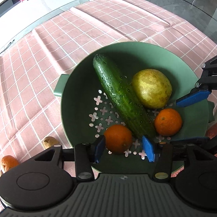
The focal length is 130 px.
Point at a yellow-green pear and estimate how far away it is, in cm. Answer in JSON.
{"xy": [151, 87], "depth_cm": 18.4}
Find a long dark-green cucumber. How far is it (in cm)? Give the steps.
Position in the image: (123, 98)
Endpoints: (112, 103), (133, 90)
Size in the image = sqrt((133 - 112)^2 + (103 - 90)^2) = 25 px
Physical size ≈ 3.6 cm
Depth = focal length * physical size / size in the image = 130 * 3.6 / 25 = 18.7 cm
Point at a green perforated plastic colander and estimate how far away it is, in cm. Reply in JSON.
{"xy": [81, 87], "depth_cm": 18.1}
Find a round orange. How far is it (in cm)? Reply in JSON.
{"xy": [118, 138], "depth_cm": 15.6}
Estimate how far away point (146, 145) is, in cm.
12.2
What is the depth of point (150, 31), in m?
0.315
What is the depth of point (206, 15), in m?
1.212
